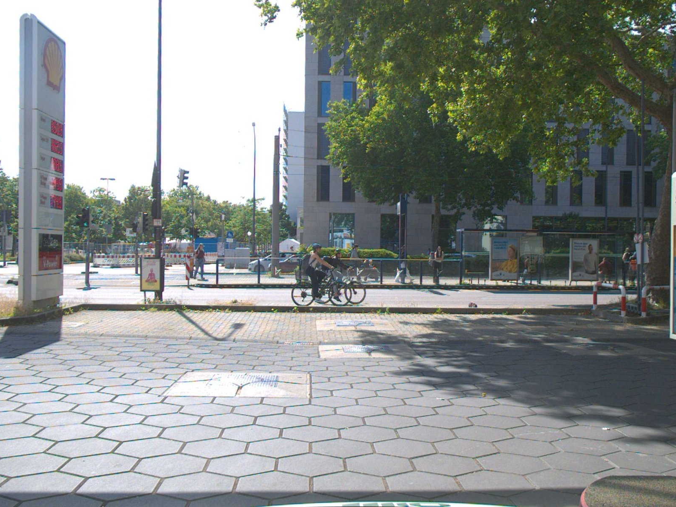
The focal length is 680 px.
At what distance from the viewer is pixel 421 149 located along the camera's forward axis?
5256 cm

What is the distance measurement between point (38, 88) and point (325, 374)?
32.6 feet

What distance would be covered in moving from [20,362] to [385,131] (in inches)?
1645

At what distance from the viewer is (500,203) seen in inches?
2191

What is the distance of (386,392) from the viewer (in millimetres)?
7691

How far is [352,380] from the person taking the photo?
833 centimetres

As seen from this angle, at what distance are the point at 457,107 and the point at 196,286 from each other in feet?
43.3

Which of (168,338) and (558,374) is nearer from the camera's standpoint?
(558,374)

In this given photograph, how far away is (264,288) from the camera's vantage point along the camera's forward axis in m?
29.2

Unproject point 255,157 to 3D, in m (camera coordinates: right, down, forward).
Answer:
(-6.58, -7.31, 54.57)

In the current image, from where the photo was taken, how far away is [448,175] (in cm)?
5272

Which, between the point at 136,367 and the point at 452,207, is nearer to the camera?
the point at 136,367

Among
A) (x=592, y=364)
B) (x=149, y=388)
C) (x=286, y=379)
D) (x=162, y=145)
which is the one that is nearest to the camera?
(x=149, y=388)

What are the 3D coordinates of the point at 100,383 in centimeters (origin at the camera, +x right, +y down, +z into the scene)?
(-268, 140, 781)

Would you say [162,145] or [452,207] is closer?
[162,145]

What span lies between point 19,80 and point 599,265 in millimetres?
25001

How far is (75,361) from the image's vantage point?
29.9ft

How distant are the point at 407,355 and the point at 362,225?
185 ft

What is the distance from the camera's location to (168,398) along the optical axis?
7118mm

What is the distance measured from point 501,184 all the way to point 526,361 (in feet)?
147

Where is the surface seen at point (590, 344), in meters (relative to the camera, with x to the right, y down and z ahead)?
(4.22, 1.46, 11.31)

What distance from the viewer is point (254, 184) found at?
180 ft

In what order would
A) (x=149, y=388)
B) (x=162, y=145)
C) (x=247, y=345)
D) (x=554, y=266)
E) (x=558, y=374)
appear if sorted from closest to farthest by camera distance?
(x=149, y=388), (x=558, y=374), (x=247, y=345), (x=162, y=145), (x=554, y=266)
